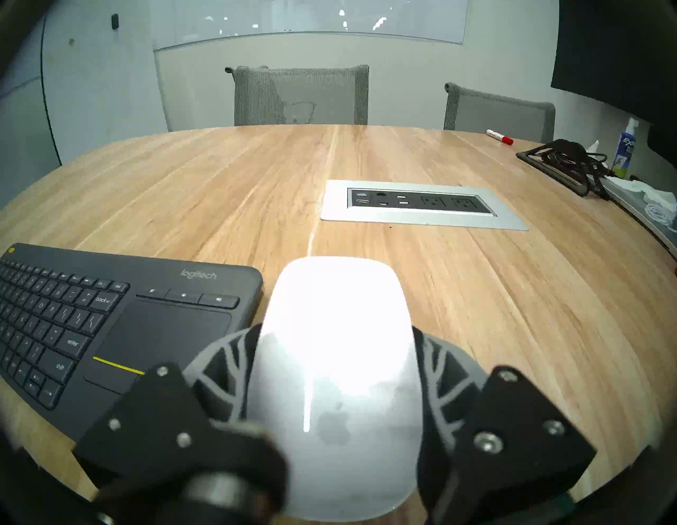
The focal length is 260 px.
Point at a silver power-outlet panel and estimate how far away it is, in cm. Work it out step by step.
Position in the image: (421, 206)
Opposite edges: (323, 199), (510, 209)
Span in the image = sqrt((510 - 323)^2 + (209 - 199)^2) = 187 px
Actual span ≈ 25.0 cm
Distance = focal length * actual span / span in the image = 260 * 25.0 / 187 = 34.8 cm
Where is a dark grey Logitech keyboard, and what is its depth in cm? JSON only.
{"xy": [110, 322], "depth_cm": 14.4}
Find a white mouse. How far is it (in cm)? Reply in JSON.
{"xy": [337, 366], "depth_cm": 8.9}
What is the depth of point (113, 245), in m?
0.242
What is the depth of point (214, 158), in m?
0.475
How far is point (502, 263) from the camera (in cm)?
22.9
